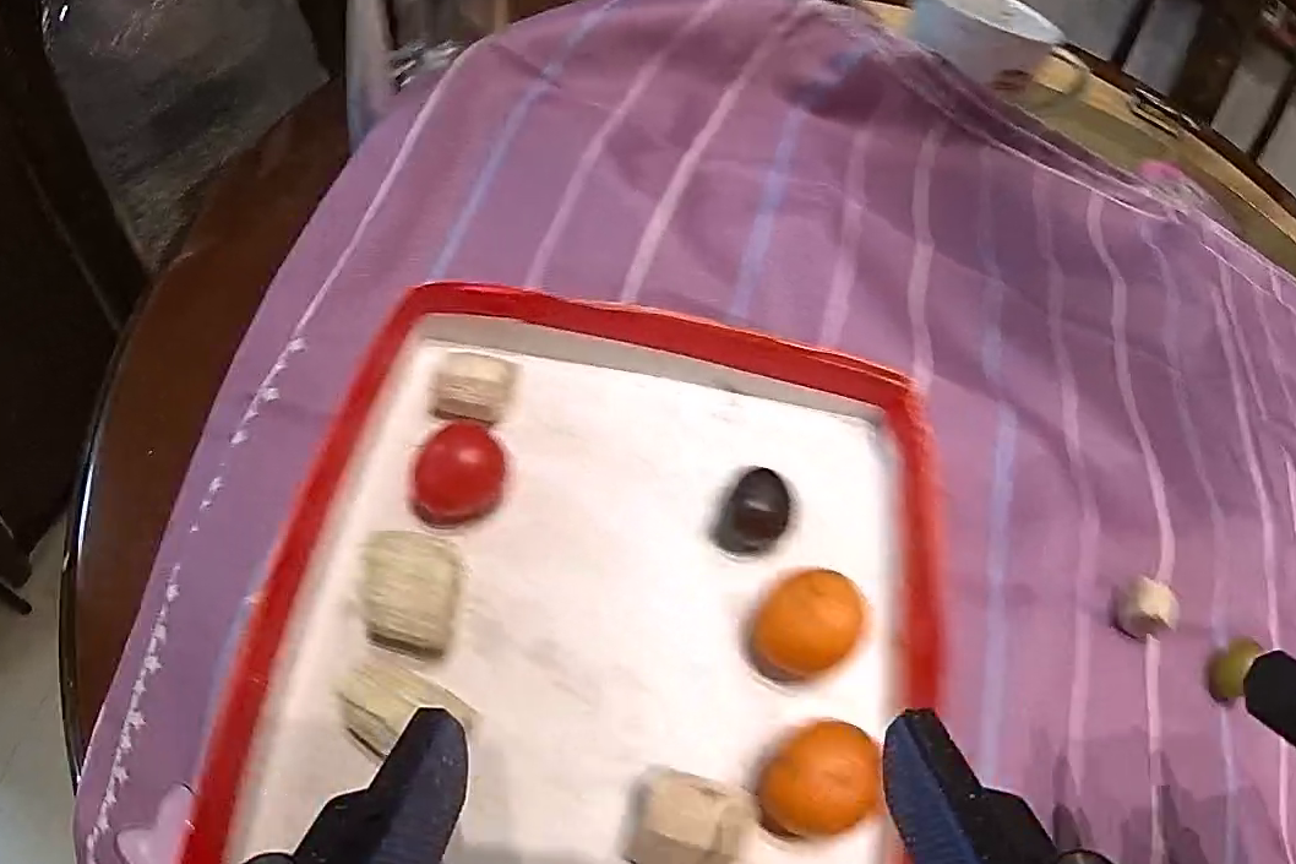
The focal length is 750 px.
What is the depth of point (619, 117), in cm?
32.3
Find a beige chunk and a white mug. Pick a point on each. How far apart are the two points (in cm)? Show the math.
Beige chunk: at (410, 574), depth ≈ 20.6 cm
White mug: at (975, 26), depth ≈ 35.4 cm
Gap across the image ≈ 40.2 cm
Depth gap = 35.4 - 20.6 = 14.8 cm
Total distance = √(gap across the image² + depth gap²) = √(40.2² + 14.8²) = 42.8 cm
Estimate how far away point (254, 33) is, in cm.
47.8
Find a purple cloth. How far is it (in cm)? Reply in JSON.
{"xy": [1139, 397], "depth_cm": 34.0}
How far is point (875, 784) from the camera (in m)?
0.198
